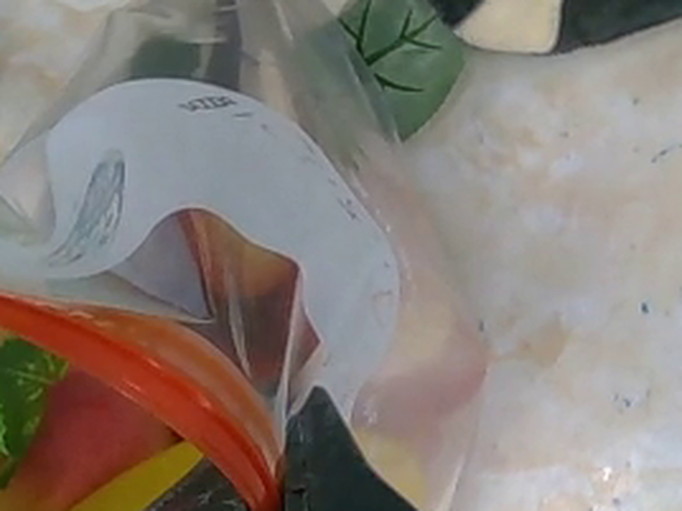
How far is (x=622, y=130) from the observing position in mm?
369

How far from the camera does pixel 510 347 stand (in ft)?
1.197

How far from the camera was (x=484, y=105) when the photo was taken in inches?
14.64

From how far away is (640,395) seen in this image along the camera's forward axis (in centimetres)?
36.1

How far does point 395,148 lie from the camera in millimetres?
370

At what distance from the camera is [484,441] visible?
1.190ft

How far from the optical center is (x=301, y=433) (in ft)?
0.385

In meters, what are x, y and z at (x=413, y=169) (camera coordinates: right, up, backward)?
(0.027, 0.032, -0.371)

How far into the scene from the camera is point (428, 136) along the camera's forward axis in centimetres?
37.2

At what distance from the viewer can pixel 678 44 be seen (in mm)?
370
